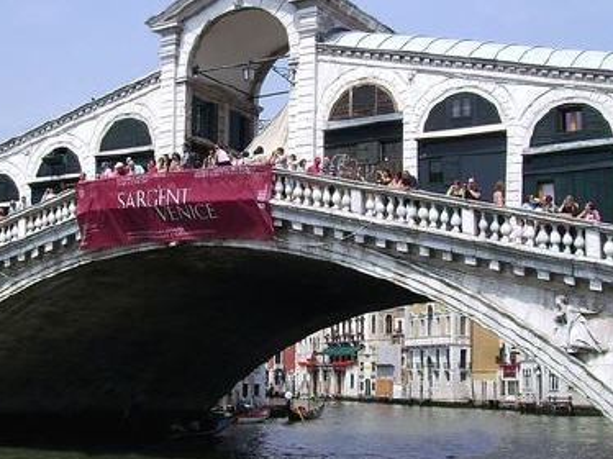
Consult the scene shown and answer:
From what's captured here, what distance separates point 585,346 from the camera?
63.8 feet

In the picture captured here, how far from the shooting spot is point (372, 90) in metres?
25.5

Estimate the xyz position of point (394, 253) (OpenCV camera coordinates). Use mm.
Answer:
(1638, 441, 21524)

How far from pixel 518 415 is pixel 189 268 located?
1986 inches

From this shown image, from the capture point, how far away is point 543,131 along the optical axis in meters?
23.5

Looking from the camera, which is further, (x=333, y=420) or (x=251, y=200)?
(x=333, y=420)

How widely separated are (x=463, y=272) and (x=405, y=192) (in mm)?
1816

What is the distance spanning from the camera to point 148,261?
2593cm

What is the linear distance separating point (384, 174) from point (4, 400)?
15.1 m

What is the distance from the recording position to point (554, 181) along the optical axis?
23.5 meters

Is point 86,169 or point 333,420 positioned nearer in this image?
point 86,169

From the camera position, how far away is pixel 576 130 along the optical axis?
23.1m

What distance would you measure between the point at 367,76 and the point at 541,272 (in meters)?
7.65

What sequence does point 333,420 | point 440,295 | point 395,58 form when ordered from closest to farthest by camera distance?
point 440,295 < point 395,58 < point 333,420

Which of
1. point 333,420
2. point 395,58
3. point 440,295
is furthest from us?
point 333,420

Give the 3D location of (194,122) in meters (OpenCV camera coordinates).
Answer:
(-2.86, -2.73, 28.79)

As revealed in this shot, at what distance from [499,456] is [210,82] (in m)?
14.4

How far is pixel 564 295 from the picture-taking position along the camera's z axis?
19749 millimetres

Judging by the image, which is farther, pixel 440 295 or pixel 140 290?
pixel 140 290

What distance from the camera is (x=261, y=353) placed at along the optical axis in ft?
127

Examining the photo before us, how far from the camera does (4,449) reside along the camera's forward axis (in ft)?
92.2

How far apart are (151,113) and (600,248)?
1315 centimetres

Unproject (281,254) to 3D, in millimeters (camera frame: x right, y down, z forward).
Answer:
(-532, 528, 23791)
